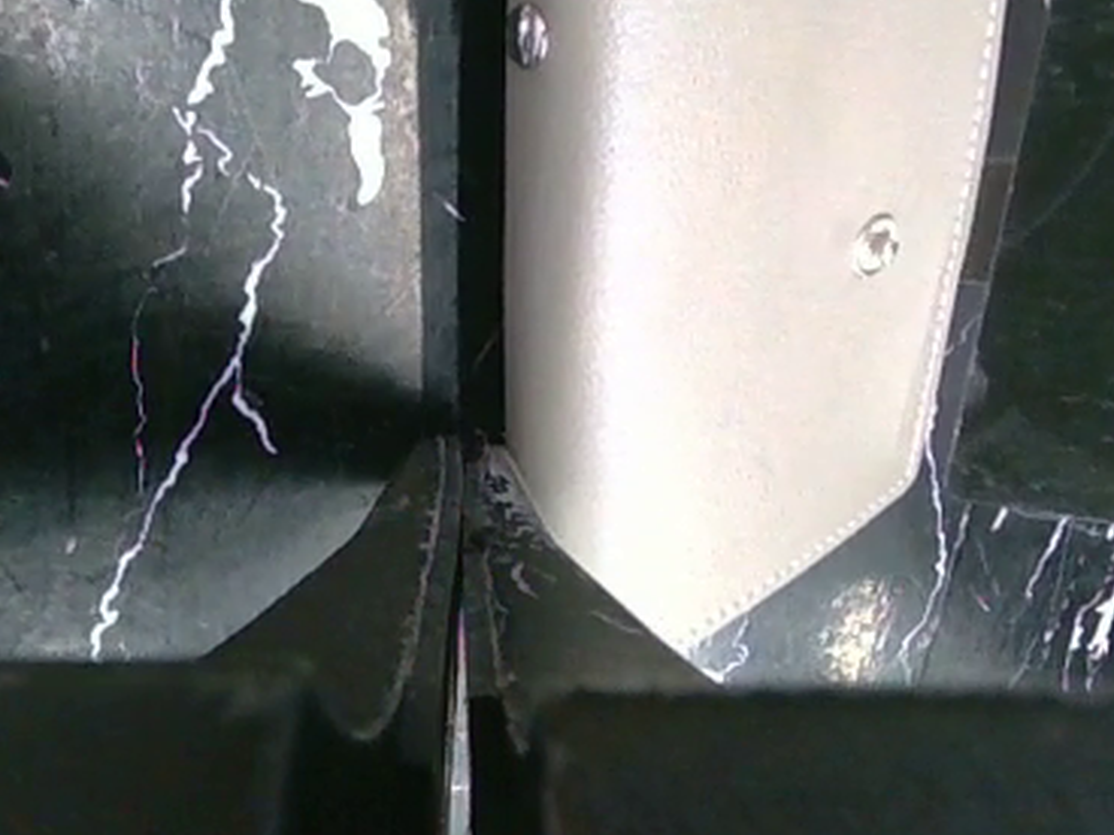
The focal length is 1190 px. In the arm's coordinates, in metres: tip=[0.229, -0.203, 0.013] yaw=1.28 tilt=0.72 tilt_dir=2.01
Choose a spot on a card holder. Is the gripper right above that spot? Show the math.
Card holder: at (761, 40)
Where the gripper would land: (435, 450)
Error right in the image ≈ 0.032 m
Error up in the image ≈ 0.053 m
Image right, in the arm's axes = (cos(yaw), sin(yaw)) = (cos(1.28), sin(1.28)) = (0.287, 0.958)
Image up, in the arm's axes = (-sin(yaw), cos(yaw)) = (-0.958, 0.287)
Move = error right * image right + error up * image up = 0.032 * (0.287, 0.958) + 0.053 * (-0.958, 0.287) = (-0.042, 0.046) m
New position = tip + move = (0.229, -0.203) + (-0.042, 0.046) = (0.187, -0.157) m
Distance to move = sqrt((-0.042)^2 + 0.046^2) = 0.062 m
Lined up (within 0.02 m)? 0.062 >= 0.02, so no
